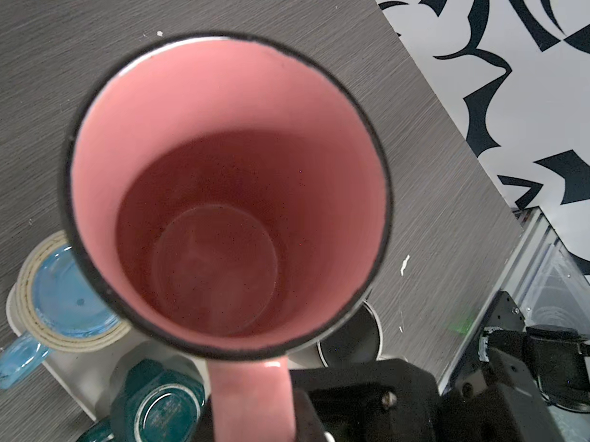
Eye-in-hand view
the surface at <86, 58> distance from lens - 34.6 centimetres.
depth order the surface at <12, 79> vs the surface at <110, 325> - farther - The surface at <12, 79>.
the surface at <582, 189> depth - 64.8 centimetres.
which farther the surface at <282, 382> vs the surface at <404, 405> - The surface at <404, 405>.
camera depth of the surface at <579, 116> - 59.0 centimetres.
